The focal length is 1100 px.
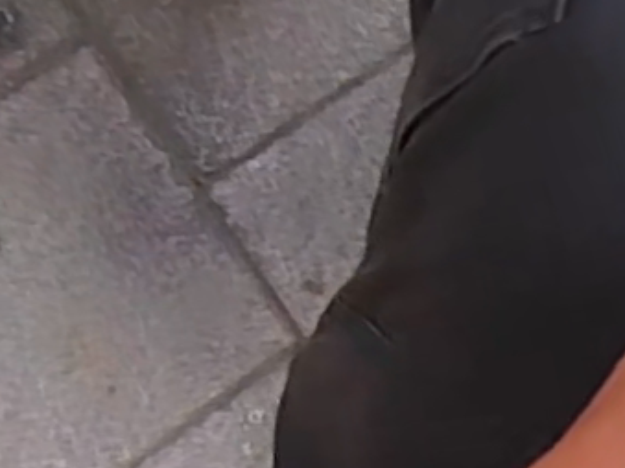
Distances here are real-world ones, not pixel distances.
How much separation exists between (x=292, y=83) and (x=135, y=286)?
0.172 meters

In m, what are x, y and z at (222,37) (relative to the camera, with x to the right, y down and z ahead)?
(-0.060, -0.132, 0.744)

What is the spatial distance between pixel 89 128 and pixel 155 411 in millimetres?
195

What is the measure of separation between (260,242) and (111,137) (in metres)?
0.120

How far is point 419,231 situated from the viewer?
30.9cm

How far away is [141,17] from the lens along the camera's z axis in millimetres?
737

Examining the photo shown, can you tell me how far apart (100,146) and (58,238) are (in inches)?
2.65

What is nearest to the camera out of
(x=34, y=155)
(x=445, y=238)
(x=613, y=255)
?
(x=613, y=255)

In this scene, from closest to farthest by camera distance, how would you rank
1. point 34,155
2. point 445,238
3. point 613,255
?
1. point 613,255
2. point 445,238
3. point 34,155

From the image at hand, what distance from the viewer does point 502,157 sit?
0.279 m

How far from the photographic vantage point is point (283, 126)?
2.461 ft

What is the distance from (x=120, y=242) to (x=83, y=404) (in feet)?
0.365

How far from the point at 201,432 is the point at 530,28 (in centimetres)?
53.6

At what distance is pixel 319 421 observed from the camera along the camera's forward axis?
34.4 cm

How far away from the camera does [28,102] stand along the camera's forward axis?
2.402ft

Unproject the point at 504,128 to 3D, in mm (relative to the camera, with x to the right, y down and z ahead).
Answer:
(49, -27, 276)

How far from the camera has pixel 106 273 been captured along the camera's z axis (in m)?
0.744

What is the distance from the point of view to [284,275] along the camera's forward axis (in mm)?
751

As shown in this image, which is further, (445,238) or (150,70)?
(150,70)

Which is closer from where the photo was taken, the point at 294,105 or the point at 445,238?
the point at 445,238

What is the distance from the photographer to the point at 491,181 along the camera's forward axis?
283 mm

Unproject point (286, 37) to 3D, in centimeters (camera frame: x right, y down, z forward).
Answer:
(-1.7, -13.3, 74.4)
